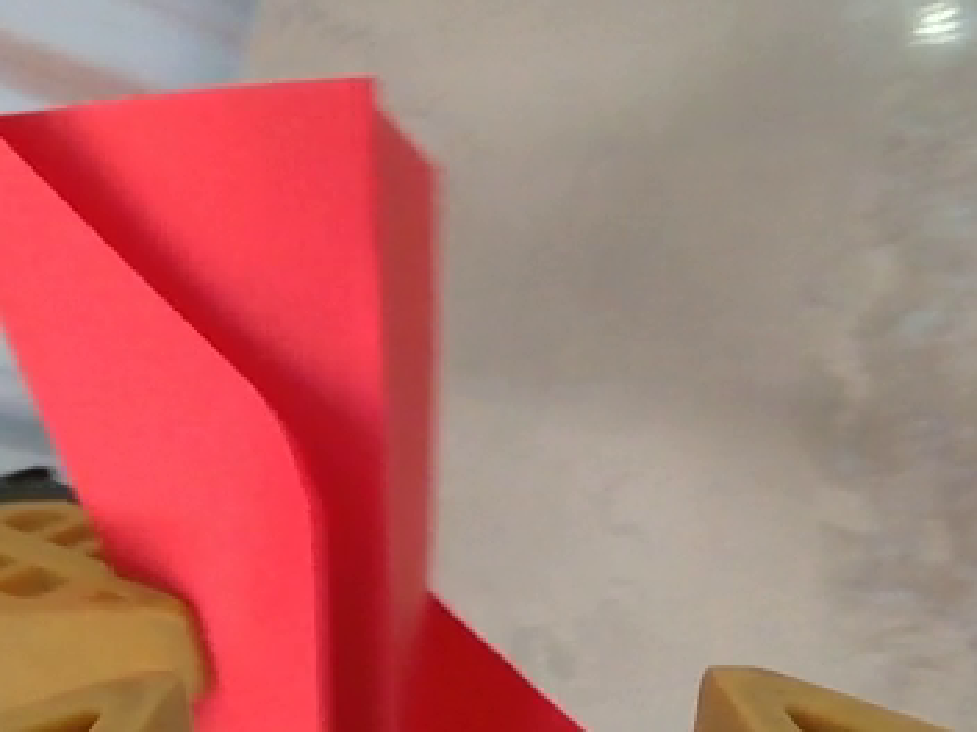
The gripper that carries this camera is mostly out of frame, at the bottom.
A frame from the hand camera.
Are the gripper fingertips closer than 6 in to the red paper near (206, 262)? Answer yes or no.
yes
